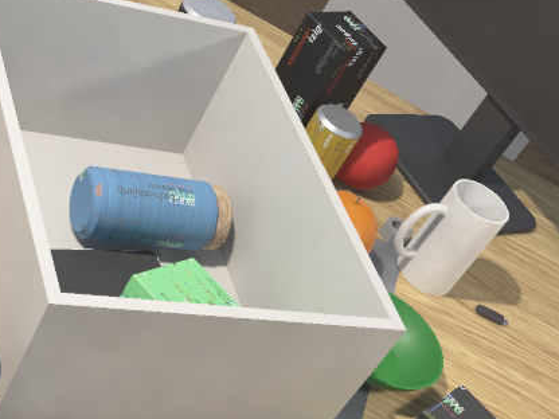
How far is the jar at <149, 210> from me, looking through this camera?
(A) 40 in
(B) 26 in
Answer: A
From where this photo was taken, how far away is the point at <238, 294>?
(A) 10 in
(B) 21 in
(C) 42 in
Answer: C
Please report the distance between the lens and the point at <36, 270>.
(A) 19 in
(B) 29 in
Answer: B
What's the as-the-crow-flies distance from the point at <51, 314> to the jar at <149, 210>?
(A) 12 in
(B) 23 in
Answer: A
